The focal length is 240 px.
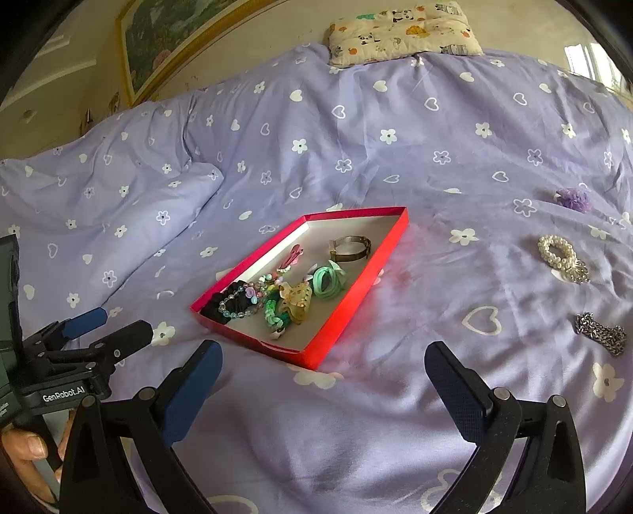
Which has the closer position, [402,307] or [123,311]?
[402,307]

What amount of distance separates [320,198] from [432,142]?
12.29 inches

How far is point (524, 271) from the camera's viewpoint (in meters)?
0.201

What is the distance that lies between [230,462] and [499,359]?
195 millimetres

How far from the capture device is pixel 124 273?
49.5 centimetres

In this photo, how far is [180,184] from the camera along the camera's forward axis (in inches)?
26.33

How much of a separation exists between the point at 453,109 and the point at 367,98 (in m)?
0.223

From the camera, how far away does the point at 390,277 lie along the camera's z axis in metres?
0.267

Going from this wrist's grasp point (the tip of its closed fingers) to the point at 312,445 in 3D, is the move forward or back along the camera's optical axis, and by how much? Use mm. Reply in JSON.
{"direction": "back", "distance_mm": 21}

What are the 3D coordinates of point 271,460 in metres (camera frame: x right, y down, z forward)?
(-0.029, 0.108, 0.106)

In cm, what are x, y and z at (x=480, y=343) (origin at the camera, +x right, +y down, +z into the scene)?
(12.4, 5.7, 15.6)

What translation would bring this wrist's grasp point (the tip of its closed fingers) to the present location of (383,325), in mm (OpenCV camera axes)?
(53, 11, 77)

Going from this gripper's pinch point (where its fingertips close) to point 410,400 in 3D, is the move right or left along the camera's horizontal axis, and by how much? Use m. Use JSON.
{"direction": "right", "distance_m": 0.058}

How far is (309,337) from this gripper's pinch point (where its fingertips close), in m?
0.098

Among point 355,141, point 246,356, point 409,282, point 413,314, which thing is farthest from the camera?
point 355,141

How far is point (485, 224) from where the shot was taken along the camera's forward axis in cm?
28.8

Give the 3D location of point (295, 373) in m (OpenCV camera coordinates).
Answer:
(-0.019, 0.075, 0.166)

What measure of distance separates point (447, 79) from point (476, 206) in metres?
0.397

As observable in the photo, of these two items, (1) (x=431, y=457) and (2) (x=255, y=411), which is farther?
(2) (x=255, y=411)

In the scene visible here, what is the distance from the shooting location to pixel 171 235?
2.090ft

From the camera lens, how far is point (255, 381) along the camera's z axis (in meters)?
0.149

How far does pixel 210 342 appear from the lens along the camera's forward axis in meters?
0.097

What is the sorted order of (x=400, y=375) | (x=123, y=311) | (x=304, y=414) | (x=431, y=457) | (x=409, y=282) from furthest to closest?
1. (x=123, y=311)
2. (x=409, y=282)
3. (x=400, y=375)
4. (x=304, y=414)
5. (x=431, y=457)

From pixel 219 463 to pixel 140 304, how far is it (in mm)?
401

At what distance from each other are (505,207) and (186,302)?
53.6 cm

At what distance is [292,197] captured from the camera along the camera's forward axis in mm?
592

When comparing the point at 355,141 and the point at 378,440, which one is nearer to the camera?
the point at 378,440
